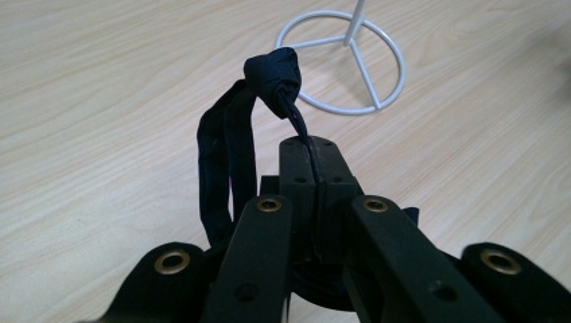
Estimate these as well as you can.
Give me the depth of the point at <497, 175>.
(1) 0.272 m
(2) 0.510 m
(1)
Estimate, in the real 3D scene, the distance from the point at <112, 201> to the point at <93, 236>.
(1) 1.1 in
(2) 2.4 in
(1)
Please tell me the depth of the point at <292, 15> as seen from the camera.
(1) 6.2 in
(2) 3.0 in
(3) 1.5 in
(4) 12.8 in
(4)
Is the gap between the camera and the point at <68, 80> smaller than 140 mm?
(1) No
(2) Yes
(1)
